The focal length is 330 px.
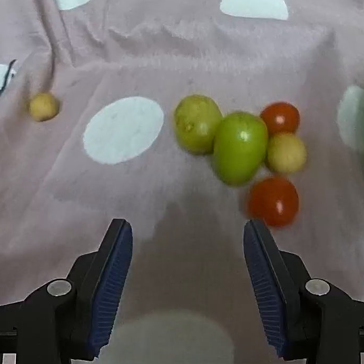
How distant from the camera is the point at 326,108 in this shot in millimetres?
194

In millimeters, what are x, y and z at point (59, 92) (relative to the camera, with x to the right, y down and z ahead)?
(-122, -86, 295)

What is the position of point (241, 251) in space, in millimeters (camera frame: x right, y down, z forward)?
(33, 39, 177)

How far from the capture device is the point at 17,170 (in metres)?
0.248

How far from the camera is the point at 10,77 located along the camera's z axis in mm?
290

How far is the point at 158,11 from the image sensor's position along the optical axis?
277 millimetres

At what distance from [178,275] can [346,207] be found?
0.318 ft

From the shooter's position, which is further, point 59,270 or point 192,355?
point 59,270

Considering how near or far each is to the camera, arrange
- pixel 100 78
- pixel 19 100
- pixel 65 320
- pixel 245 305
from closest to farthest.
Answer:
pixel 65 320
pixel 245 305
pixel 19 100
pixel 100 78

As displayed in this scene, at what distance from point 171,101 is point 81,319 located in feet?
0.695

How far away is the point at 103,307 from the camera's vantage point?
82mm

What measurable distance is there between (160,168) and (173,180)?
16mm

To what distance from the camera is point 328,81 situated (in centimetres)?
20.4

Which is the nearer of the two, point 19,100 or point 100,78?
point 19,100

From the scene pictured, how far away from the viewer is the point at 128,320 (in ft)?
0.530

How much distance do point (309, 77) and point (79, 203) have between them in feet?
0.630

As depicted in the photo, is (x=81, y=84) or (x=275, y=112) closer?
(x=275, y=112)

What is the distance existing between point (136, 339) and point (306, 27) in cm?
25.9

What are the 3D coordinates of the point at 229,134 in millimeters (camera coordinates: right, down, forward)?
(27, -27, 183)

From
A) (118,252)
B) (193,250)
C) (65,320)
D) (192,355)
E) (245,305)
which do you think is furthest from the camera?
(193,250)

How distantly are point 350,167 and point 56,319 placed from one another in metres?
0.157

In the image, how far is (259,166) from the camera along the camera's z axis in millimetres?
190

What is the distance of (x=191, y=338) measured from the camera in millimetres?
143
